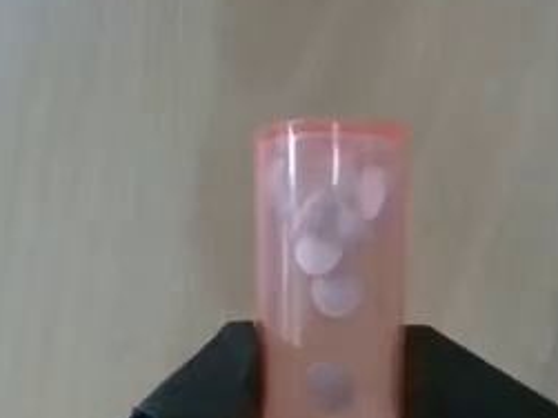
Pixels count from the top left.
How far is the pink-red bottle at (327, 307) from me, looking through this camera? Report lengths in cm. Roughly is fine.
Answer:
11 cm
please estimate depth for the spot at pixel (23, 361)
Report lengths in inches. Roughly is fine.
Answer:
7 in
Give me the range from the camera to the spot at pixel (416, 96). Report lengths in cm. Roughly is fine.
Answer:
15 cm
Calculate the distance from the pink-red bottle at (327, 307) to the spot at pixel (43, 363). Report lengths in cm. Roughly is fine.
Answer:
9 cm
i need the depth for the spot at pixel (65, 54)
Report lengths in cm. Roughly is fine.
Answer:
16 cm
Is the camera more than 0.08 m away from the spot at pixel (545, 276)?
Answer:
Yes
